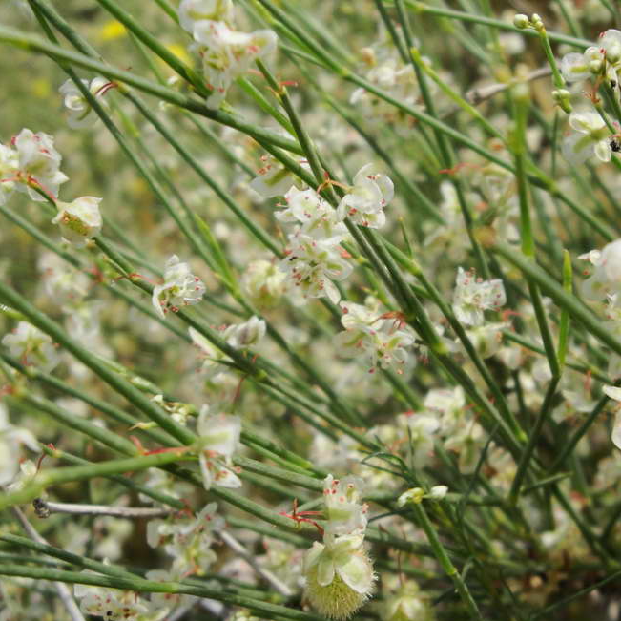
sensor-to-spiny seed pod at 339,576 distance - 17.7 cm.
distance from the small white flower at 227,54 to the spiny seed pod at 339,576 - 7.7 cm.
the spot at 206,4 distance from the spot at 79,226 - 4.4 cm.
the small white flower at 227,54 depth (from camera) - 15.6 cm.
